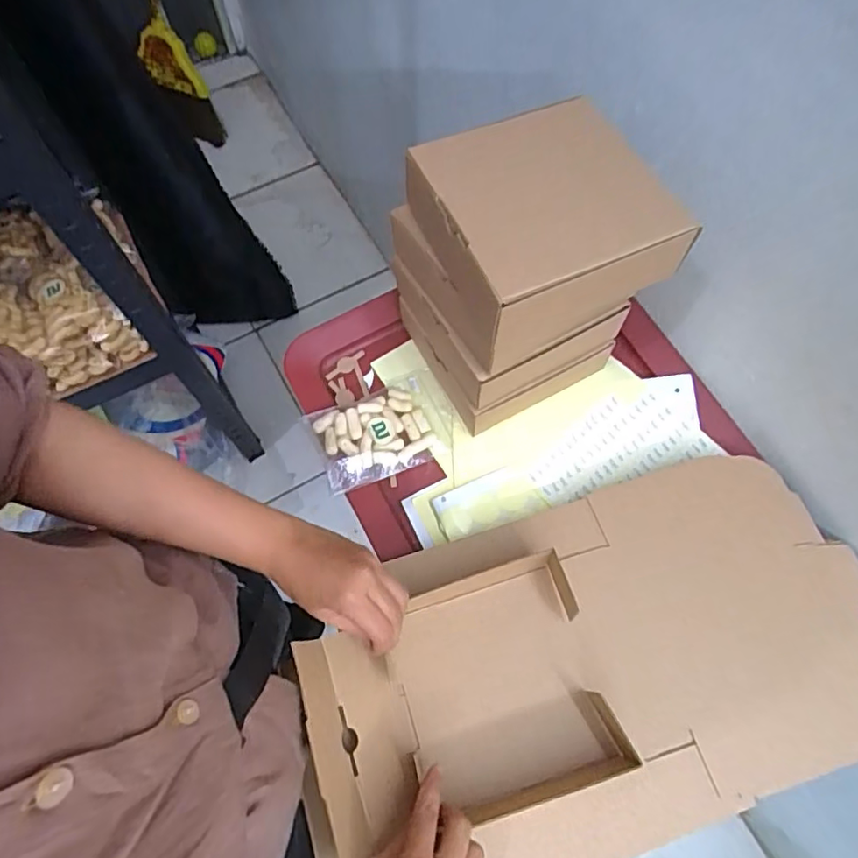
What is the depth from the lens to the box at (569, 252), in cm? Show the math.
Opposite edges: (449, 280), (660, 182)
Actual size across the view ≈ 18.4 cm
Size in the image = √((660 - 449)² + (280 - 182)²) = 233 px
Focal length ≈ 570 px
Depth = focal length × actual size / size in the image = 570 × 18.4 / 233 = 45.0 cm
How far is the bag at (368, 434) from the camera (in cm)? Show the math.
Opposite edges: (324, 456), (438, 411)
Actual size across the view ≈ 12.3 cm
Size in the image = √((438 - 324)² + (456 - 411)²) = 123 px
Depth = focal length × actual size / size in the image = 570 × 12.3 / 123 = 57.0 cm
